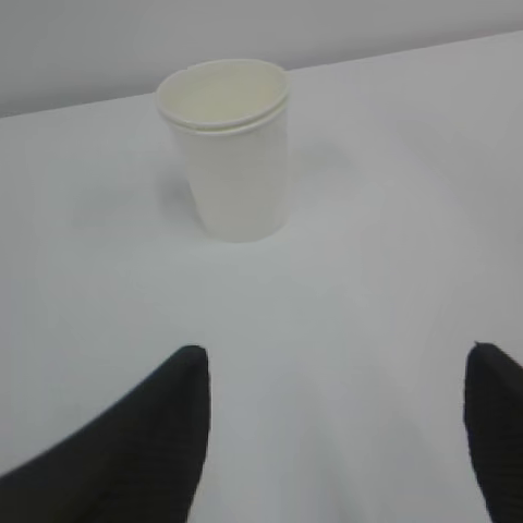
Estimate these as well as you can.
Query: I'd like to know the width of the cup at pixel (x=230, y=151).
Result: 5.7 cm.
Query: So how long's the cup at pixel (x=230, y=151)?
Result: 10.2 cm.
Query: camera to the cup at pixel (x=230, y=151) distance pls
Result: 26.8 cm.
